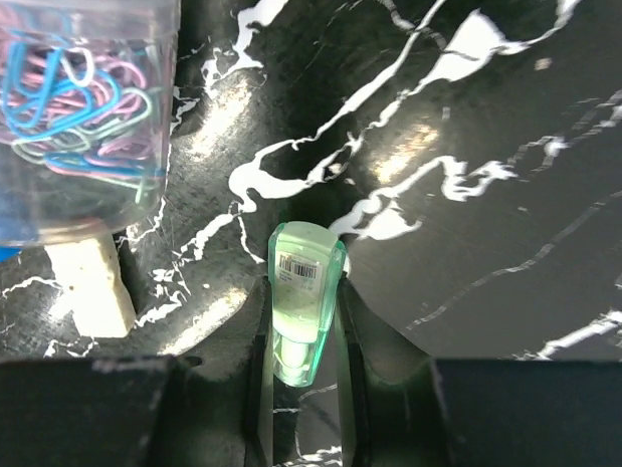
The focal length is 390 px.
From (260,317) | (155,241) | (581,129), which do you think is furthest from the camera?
(155,241)

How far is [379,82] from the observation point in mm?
116

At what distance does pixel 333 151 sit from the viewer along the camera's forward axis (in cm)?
12.9

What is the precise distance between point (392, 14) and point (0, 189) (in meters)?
0.102

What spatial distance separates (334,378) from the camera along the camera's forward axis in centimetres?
7.6

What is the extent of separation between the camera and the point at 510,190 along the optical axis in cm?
13.7

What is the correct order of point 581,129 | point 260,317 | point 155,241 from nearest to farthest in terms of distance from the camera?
point 260,317 < point 581,129 < point 155,241

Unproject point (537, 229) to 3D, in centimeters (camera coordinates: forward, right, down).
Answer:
(14.7, 8.5, -0.2)

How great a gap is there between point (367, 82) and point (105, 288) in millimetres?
120

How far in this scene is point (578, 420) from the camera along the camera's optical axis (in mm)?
30

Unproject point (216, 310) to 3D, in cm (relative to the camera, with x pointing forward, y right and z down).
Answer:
(17.2, -4.1, 3.4)

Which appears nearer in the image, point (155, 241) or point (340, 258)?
point (340, 258)

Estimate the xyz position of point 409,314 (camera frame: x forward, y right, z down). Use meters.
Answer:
(0.173, 0.043, 0.036)

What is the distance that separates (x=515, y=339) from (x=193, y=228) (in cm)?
15.4

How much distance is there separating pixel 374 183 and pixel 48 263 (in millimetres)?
132

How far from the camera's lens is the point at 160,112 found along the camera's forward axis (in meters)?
0.089

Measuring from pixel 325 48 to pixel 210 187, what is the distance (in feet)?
0.193

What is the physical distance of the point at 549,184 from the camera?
0.136 meters

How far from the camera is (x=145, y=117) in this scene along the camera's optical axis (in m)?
0.085

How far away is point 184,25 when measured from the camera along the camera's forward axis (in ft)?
0.354

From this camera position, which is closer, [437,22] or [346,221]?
[437,22]

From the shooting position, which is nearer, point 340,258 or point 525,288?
point 340,258

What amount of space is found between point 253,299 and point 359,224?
0.049 meters
